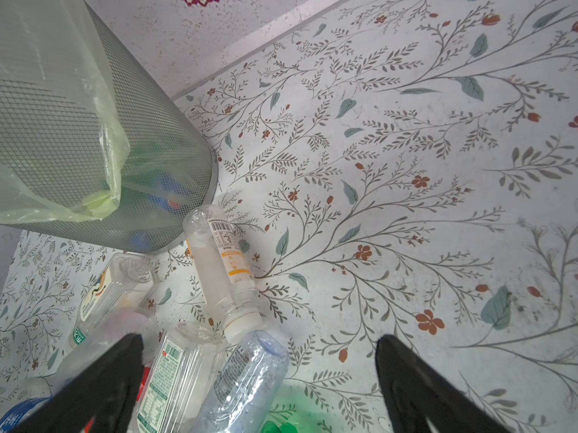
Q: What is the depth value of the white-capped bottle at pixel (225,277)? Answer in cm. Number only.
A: 25.3
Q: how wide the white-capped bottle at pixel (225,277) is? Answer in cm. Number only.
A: 5.4
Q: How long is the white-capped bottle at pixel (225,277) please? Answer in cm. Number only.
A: 14.8
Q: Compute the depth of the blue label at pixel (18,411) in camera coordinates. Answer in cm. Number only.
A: 32.0
